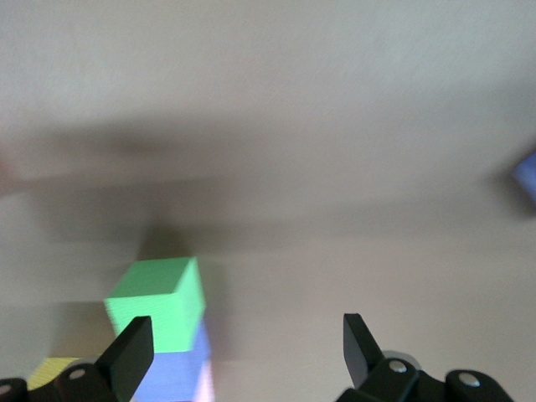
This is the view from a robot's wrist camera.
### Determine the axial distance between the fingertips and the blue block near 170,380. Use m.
about 0.117 m

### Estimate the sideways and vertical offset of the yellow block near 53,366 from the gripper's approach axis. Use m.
left by 0.229 m and down by 0.144 m

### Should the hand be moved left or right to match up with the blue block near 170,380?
left

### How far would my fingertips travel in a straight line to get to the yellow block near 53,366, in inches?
about 12.8 in

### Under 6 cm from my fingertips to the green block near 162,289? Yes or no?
no

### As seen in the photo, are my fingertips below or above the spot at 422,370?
above

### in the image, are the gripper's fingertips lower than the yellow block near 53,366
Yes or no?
no

